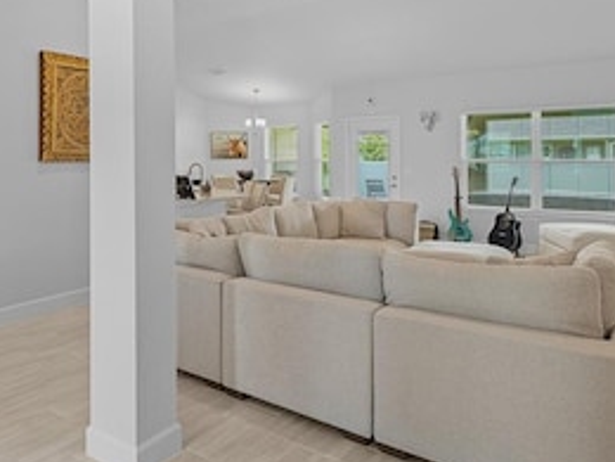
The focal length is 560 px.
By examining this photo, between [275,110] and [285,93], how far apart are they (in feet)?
3.82

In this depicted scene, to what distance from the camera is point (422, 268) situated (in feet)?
8.96

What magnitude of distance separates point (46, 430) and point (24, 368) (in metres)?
0.84

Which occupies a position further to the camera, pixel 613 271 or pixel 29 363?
pixel 29 363

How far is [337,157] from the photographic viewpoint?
387 inches

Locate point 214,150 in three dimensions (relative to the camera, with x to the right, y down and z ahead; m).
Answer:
(-2.11, -1.77, 12.03)

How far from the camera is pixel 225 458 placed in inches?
101

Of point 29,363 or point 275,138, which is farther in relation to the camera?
point 275,138

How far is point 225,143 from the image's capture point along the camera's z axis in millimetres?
12043

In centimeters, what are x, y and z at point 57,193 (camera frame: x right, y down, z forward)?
(-216, -32, 447)

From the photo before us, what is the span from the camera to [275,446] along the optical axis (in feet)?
8.92

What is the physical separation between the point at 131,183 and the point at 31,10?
9.62 ft

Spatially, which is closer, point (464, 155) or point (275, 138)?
point (464, 155)

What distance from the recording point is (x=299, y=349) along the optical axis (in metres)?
2.91

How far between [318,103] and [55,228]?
25.3 feet

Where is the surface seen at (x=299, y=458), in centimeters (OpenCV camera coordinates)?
(-9, 96, 265)

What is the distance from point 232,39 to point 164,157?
6419 mm

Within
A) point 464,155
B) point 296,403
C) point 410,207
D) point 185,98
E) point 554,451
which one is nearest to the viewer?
point 554,451

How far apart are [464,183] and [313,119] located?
3.48 metres

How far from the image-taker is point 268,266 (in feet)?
10.1

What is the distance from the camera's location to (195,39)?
27.0 ft

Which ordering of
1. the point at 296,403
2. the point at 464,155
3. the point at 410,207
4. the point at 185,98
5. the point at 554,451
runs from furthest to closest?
1. the point at 185,98
2. the point at 464,155
3. the point at 410,207
4. the point at 296,403
5. the point at 554,451

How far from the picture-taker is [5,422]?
258 cm
